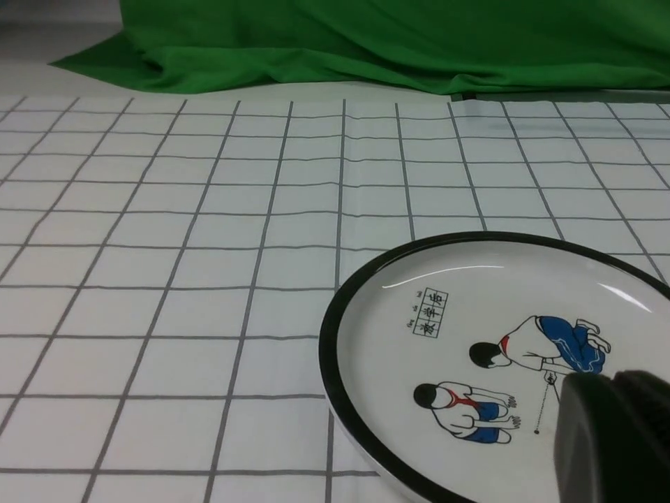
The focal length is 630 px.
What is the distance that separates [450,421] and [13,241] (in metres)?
0.31

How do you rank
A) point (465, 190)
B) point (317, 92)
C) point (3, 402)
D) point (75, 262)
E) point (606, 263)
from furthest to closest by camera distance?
point (317, 92) > point (465, 190) > point (75, 262) > point (606, 263) > point (3, 402)

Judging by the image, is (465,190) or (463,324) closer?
(463,324)

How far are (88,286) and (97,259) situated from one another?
0.03 meters

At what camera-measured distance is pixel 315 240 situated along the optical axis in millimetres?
415

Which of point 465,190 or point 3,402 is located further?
point 465,190

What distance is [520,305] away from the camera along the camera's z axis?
343 millimetres

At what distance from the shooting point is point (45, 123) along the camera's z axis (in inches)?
22.78

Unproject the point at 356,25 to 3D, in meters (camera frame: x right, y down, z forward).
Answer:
(0.022, -0.223, 0.627)

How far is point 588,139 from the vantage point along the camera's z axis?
0.53 meters

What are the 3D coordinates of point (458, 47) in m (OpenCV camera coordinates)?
(0.122, -0.202, 0.621)

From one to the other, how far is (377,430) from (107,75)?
0.52 meters

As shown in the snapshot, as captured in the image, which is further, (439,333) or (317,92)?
(317,92)

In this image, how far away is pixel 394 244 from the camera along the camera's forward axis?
41.0cm

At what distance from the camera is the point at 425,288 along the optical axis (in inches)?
13.98

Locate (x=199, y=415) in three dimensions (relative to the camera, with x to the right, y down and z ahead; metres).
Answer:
(-0.063, 0.076, 0.297)

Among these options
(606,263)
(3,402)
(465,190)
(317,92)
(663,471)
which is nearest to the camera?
(663,471)

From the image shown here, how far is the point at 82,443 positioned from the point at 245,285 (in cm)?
12.7

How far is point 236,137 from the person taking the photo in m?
0.55

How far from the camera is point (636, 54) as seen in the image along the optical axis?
1.985 ft

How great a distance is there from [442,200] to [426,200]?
0.01 m

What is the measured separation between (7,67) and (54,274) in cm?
41.8

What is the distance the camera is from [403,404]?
0.951 feet
